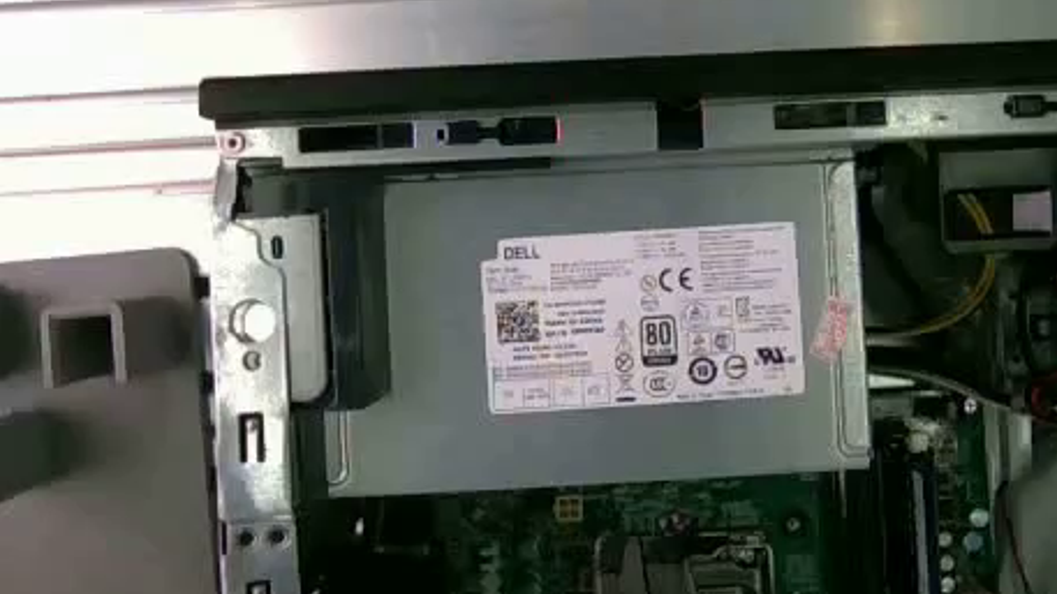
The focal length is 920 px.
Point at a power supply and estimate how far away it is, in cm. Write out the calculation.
Position in the image: (611, 320)
Edge pixels: (388, 334), (827, 309)
Size in pixels = √((827 − 388)² + (334 − 309)²) = 440 px
True size ≈ 10.8 cm
Distance from the camera = focal length × true size ÷ size in pixels = 920 × 10.8 ÷ 440 = 22.6 cm
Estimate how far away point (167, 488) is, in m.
0.369
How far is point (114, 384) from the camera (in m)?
0.370
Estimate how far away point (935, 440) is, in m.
0.364
